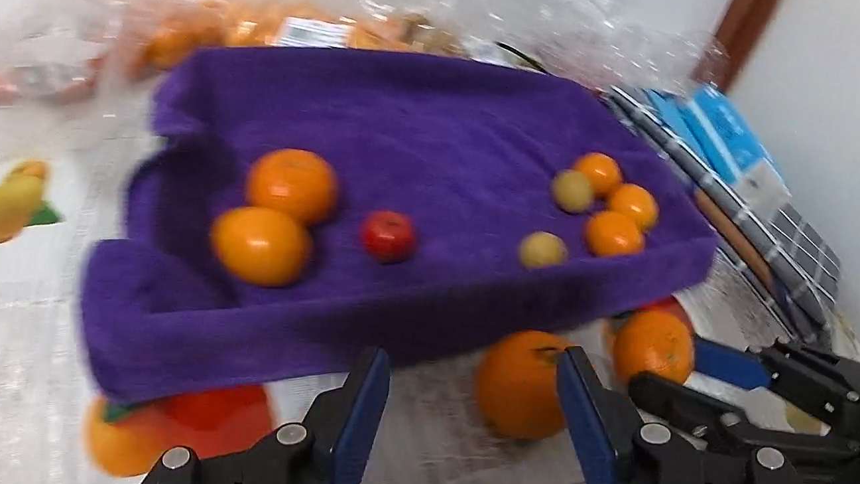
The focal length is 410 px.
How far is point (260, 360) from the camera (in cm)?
12.3
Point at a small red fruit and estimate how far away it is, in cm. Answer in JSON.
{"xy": [385, 235], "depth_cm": 17.6}
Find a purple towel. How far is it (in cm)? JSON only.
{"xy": [413, 136], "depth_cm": 26.2}
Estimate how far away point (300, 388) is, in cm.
13.8
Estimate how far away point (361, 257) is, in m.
0.18
